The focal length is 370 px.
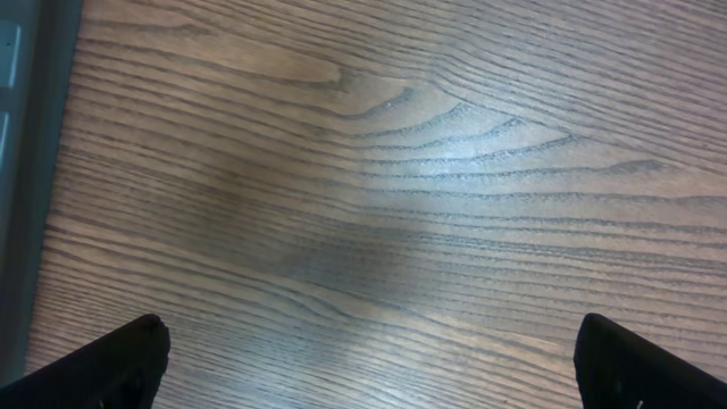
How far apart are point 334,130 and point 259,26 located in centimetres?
6.7

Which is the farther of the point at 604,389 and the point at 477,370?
the point at 477,370

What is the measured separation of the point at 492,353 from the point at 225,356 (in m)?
0.16

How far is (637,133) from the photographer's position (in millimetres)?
204

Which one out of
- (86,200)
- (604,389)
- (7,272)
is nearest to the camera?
(604,389)

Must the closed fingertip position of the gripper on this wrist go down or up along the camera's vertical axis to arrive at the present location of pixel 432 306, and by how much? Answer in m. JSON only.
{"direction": "down", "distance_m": 0.025}

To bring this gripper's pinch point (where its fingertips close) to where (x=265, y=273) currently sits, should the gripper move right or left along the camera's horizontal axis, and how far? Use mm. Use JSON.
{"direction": "left", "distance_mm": 57}

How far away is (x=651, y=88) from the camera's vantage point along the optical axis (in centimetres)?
20.1

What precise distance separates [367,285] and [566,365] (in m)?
0.14

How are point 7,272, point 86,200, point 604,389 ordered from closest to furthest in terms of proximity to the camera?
point 604,389 → point 7,272 → point 86,200

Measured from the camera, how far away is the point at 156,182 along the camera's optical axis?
20.6 centimetres

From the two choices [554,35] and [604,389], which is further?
[554,35]

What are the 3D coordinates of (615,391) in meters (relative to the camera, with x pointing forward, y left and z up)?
(0.075, -0.052, -0.038)

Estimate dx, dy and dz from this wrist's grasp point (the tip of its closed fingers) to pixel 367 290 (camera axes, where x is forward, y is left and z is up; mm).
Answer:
(120, -2, -15)

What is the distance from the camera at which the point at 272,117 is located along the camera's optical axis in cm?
20.2

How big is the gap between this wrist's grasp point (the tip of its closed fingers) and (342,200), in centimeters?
12.0

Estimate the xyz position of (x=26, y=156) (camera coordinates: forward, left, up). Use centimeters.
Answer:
(17.4, 16.1, 2.4)

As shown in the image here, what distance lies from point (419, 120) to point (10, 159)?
19.4 cm

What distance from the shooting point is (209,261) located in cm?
21.3

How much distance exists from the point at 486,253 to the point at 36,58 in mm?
243

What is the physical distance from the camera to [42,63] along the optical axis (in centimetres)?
17.0

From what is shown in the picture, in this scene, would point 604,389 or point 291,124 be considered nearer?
point 604,389

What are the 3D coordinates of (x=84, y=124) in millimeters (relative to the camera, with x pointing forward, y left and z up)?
(202, 155, 45)

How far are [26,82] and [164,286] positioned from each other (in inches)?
4.69

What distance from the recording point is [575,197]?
0.21 meters

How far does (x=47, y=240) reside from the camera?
0.689 feet

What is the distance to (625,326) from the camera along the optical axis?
0.22 metres
